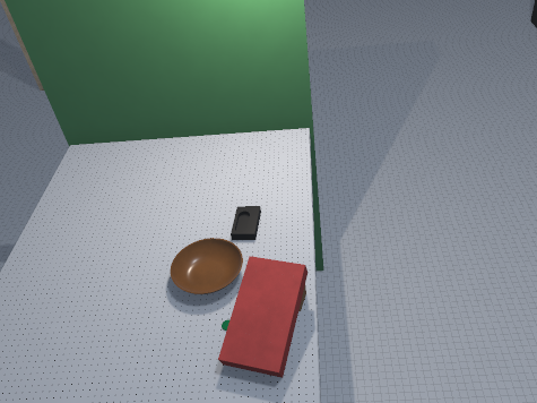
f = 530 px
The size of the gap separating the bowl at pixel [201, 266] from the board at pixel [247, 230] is 3 centimetres.
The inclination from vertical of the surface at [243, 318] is 73 deg.
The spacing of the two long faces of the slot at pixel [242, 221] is 3 centimetres.
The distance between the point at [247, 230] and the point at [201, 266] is 12 centimetres.
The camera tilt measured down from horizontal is 41 deg.
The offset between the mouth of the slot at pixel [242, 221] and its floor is 1 centimetre.
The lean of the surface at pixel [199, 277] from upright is 90 deg.
